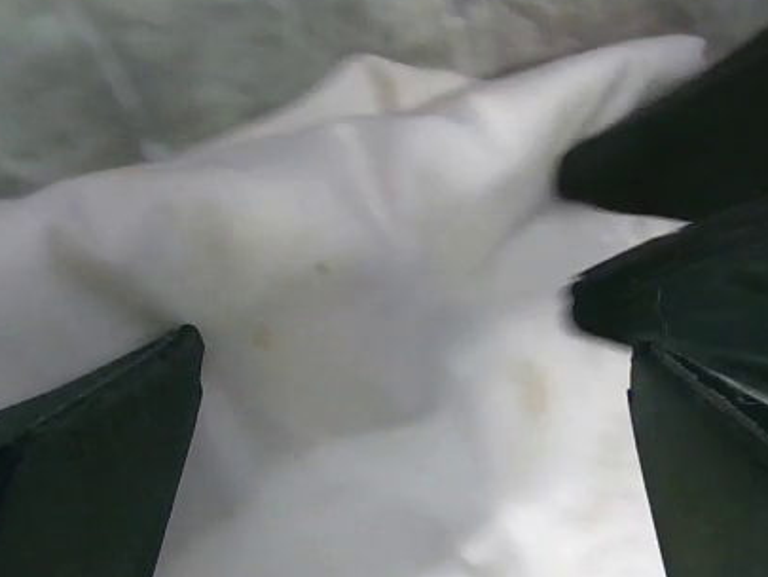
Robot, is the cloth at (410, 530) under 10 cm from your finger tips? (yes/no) Yes.
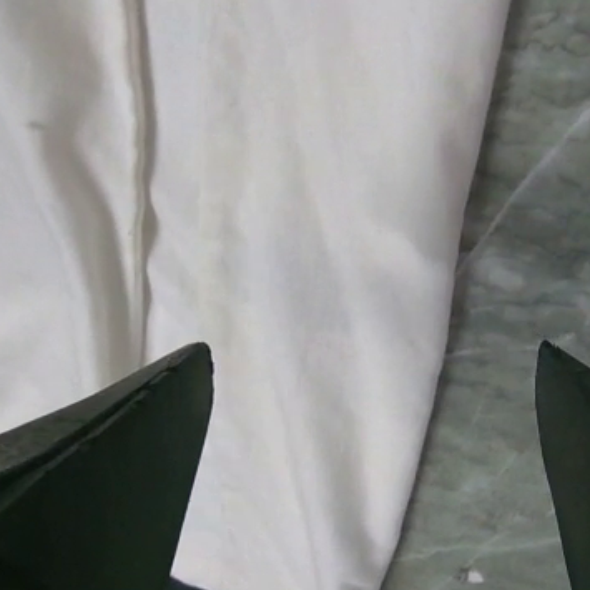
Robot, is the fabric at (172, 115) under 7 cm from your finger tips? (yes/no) No.
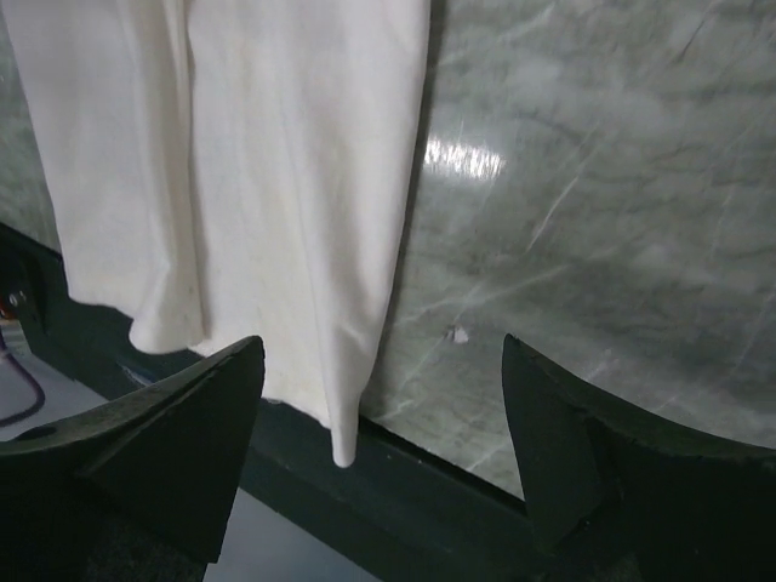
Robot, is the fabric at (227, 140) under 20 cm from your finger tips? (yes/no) Yes.
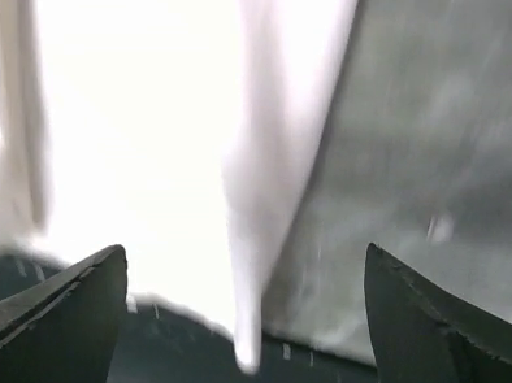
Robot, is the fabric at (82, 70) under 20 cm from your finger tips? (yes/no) Yes.
